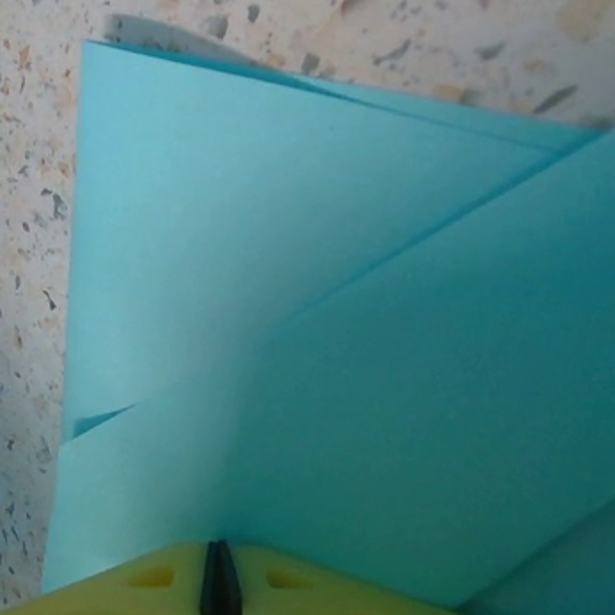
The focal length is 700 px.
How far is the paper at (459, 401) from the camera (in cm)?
6.7
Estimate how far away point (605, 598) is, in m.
0.063
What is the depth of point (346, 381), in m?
0.076
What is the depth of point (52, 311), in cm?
10.8
